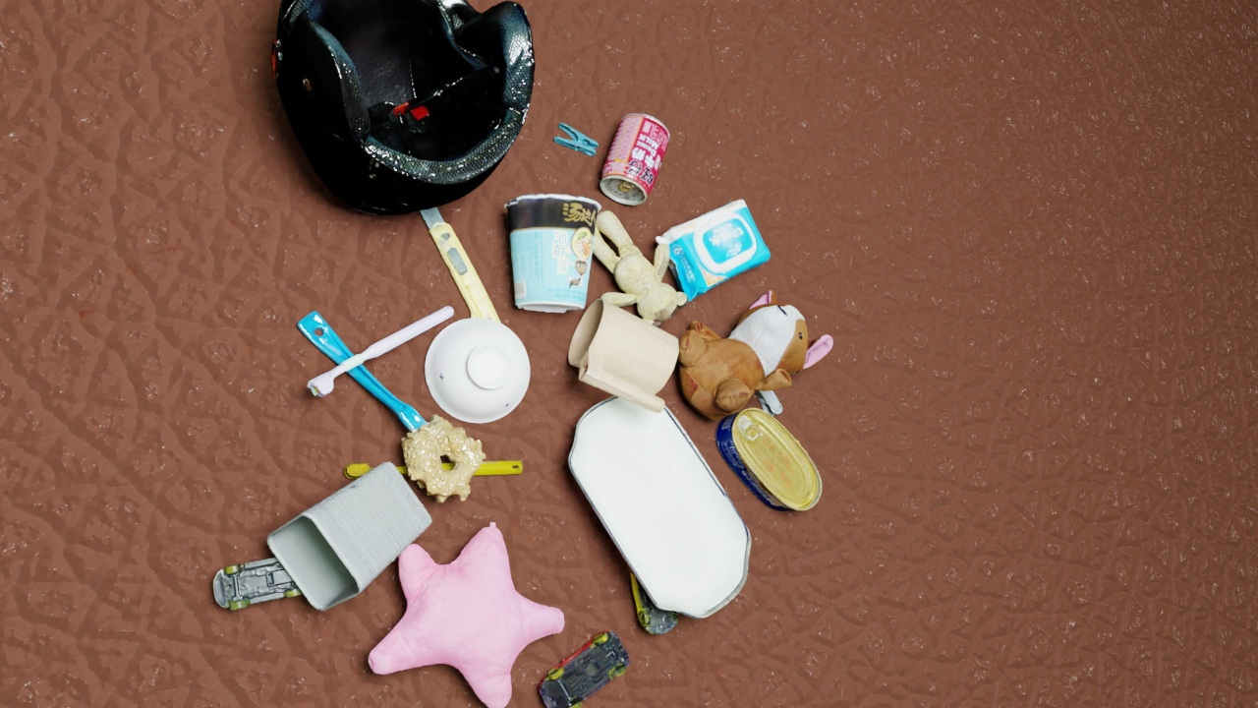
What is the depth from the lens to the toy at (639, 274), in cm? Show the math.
Edges: (592, 245), (686, 303)
True size across the view ~ 13.3 cm
Size in the image = sqrt((686 - 592)**2 + (303 - 245)**2) = 110 px
Focal length ~ 900 px
Depth = focal length * true size / size in the image = 900 * 13.3 / 110 = 108.8 cm
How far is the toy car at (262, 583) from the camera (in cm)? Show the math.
Edges: (212, 593), (290, 576)
True size across the view ~ 7.7 cm
Size in the image = sqrt((290 - 212)**2 + (593 - 576)**2) = 80 px
Depth = focal length * true size / size in the image = 900 * 7.7 / 80 = 86.6 cm
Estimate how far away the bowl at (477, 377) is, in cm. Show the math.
Edges: (424, 370), (530, 370)
True size across the view ~ 11.5 cm
Size in the image = 530 - 424 = 106 px
Depth = focal length * true size / size in the image = 900 * 11.5 / 106 = 97.6 cm
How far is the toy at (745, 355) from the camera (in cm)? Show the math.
Edges: (689, 405), (828, 335)
True size across the view ~ 19.0 cm
Size in the image = sqrt((828 - 689)**2 + (405 - 335)**2) = 156 px
Depth = focal length * true size / size in the image = 900 * 19.0 / 156 = 109.6 cm
